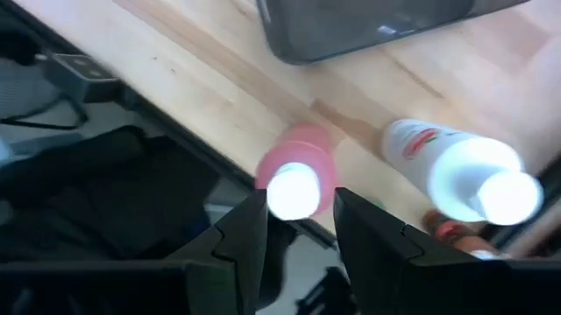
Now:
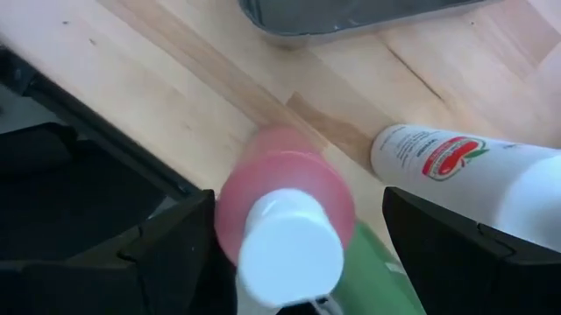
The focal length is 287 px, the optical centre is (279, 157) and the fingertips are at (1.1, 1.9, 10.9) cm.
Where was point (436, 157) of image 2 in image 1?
[410, 143]
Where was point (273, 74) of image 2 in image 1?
[300, 86]
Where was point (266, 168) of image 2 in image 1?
[283, 154]
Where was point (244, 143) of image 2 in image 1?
[278, 136]
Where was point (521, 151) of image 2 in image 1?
[453, 137]
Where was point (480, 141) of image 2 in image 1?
[438, 131]
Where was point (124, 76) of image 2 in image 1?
[193, 93]
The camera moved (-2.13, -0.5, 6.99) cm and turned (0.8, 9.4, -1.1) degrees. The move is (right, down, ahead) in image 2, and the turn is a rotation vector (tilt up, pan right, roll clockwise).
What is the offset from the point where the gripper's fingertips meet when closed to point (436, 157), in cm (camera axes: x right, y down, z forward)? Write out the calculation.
Match in image 1: (410, 143)
Lens distortion: small
With the camera's turn undone = (410, 143) rotated by (-0.8, -9.4, 1.1) degrees = (357, 150)
Disparity in x = 357 - 436 = -79 px
Pixels from centre = 357 - 279 = 78 px
Depth = (focal length * move right - pixels from centre * move ahead) / disparity = (287 * (-2.13) - 78 * 6.99) / (-79) = (-611.31 - 545.22) / (-79) = -1156.53 / (-79) = 14.6 cm
Right of the camera = (x - centre x) * depth / focal length = (436 - 279) * 14.6 / 287 = 8.0 cm
Down from the camera = (y - centre y) * depth / focal length = (157 - 157) * 14.6 / 287 = 0.0 cm
From the fingertips = (right, down, depth) - fingertips = (8.0, 0.0, 14.6) - (1.1, 1.9, 10.9) = (6.9, -1.9, 3.7) cm
Between the fingers? no
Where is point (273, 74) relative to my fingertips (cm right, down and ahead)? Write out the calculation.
Match in image 1: (300, 86)
Lens distortion: small
With the camera's turn undone = (300, 86) rotated by (-0.8, -9.4, 1.1) degrees = (254, 90)
Disparity in x = 254 - 273 = -19 px
Pixels from centre = 254 - 279 = -25 px
Depth = (focal length * move right - pixels from centre * move ahead) / disparity = (287 * (-2.13) - (-25) * 6.99) / (-19) = (-611.31 - (-174.75)) / (-19) = -436.56 / (-19) = 23.0 cm
Right of the camera = (x - centre x) * depth / focal length = (273 - 279) * 23.0 / 287 = -0.5 cm
Down from the camera = (y - centre y) * depth / focal length = (74 - 157) * 23.0 / 287 = -6.7 cm
From the fingertips = (right, down, depth) - fingertips = (-0.5, -6.7, 23.0) - (1.1, 1.9, 10.9) = (-1.6, -8.6, 12.1) cm
Between the fingers? no
